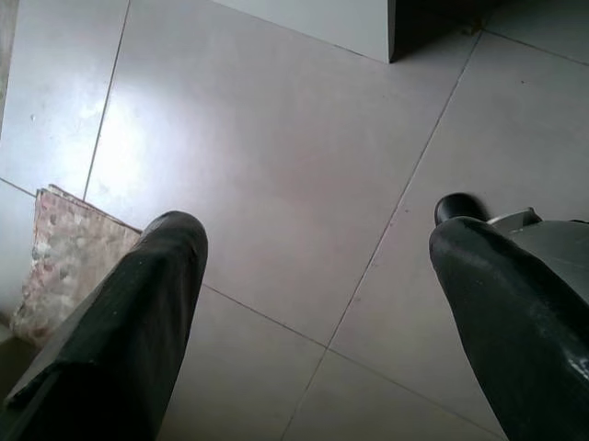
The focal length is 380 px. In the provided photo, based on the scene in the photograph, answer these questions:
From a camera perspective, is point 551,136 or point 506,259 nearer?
point 506,259

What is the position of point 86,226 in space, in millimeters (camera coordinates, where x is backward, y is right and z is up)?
(-762, -436, -17)

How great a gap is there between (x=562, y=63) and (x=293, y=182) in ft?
1.433

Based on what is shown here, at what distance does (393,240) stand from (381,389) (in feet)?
0.926

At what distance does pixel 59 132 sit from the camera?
74.9cm

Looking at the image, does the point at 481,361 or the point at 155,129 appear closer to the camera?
the point at 481,361

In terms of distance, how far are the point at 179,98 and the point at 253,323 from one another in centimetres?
44.5

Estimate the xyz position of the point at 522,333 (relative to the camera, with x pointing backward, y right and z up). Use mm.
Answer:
(-65, 40, -21)

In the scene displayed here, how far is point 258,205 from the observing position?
0.671 metres

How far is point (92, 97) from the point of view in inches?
28.26

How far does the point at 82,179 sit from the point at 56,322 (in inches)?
13.35

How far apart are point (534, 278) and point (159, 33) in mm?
746

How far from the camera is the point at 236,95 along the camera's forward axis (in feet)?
2.119

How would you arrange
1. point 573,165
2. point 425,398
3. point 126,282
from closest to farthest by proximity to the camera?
point 126,282, point 573,165, point 425,398

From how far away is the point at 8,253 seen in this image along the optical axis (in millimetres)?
836

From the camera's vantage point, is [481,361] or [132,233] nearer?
[481,361]

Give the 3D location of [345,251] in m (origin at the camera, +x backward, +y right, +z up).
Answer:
(-0.649, 0.083, -0.058)

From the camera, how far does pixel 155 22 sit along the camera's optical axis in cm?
66.0

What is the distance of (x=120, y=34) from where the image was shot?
0.681m

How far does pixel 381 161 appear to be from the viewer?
2.001 feet

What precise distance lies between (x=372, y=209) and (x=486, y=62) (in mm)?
280

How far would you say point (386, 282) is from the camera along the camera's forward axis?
641 millimetres

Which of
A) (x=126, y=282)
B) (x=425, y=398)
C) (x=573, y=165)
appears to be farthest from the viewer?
(x=425, y=398)
